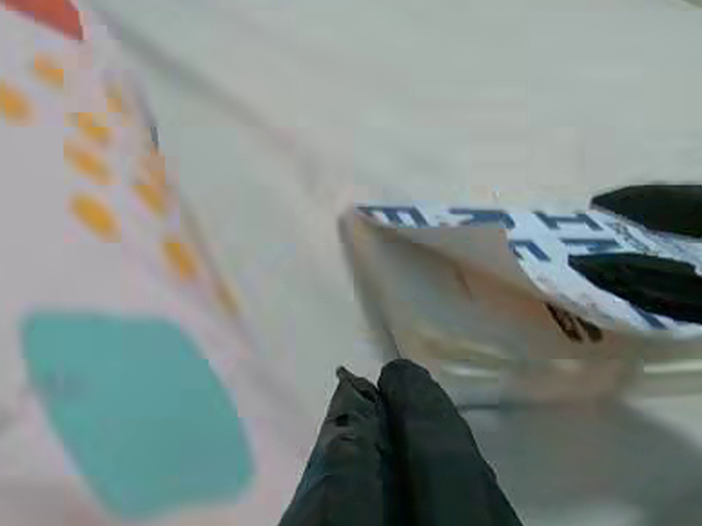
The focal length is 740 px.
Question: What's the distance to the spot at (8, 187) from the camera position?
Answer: 0.163 metres

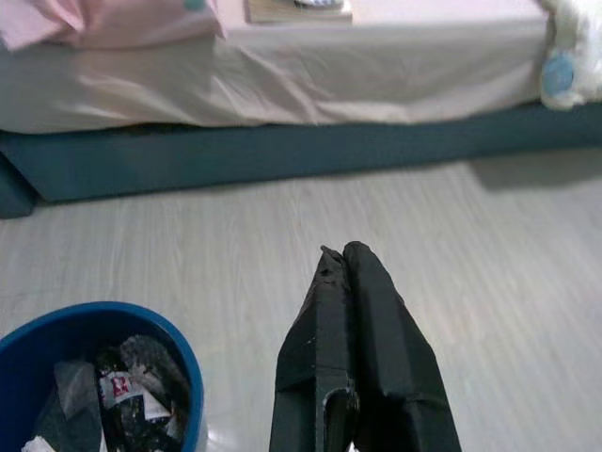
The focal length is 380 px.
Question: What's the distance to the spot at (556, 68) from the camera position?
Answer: 0.836 metres

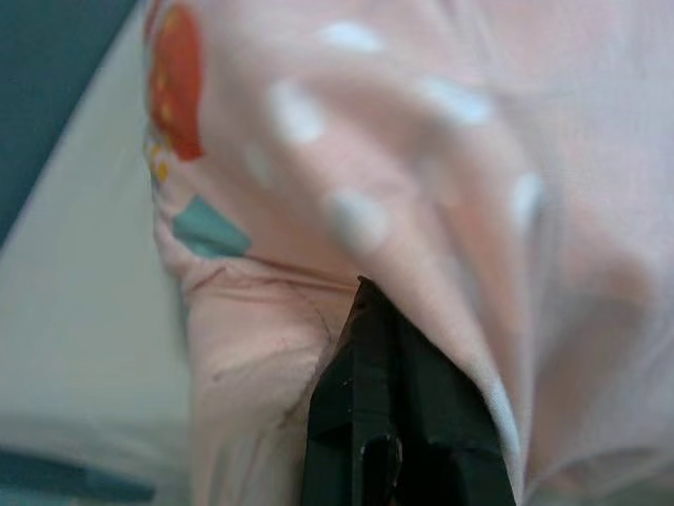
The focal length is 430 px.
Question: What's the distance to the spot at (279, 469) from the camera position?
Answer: 0.077 metres

